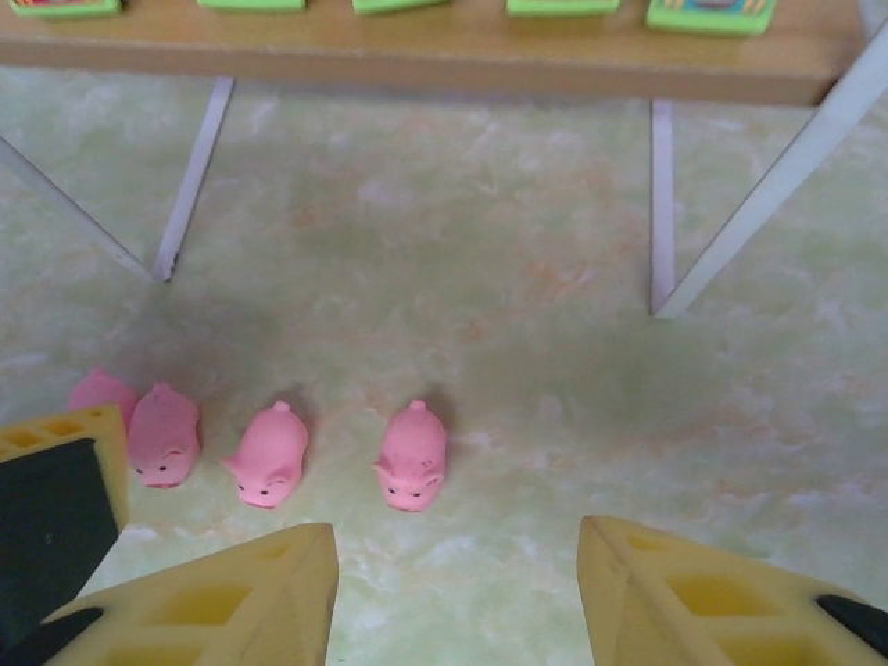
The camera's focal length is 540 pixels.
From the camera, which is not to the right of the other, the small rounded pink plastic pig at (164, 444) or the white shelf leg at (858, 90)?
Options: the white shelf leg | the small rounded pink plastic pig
the small rounded pink plastic pig
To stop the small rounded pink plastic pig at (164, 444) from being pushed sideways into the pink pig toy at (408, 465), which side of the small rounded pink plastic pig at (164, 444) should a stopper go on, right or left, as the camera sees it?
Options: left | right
right
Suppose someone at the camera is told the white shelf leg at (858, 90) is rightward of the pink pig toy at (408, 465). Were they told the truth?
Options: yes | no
yes
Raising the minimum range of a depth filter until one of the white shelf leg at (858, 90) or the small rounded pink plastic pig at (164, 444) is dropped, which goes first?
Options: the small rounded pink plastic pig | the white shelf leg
the white shelf leg
